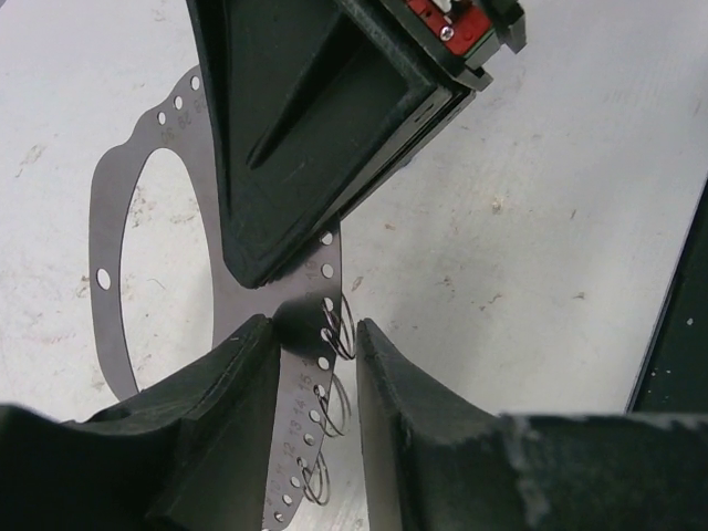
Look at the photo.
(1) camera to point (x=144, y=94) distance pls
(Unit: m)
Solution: 0.411 metres, roughly.
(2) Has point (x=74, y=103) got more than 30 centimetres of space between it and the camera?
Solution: Yes
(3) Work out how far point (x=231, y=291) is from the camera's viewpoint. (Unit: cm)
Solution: 15.3 centimetres, roughly.
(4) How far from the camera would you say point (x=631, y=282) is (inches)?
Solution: Somewhere near 10.3 inches.
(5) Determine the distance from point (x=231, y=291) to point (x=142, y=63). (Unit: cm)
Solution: I get 36.9 centimetres.
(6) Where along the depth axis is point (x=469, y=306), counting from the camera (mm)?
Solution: It's 277 millimetres away.
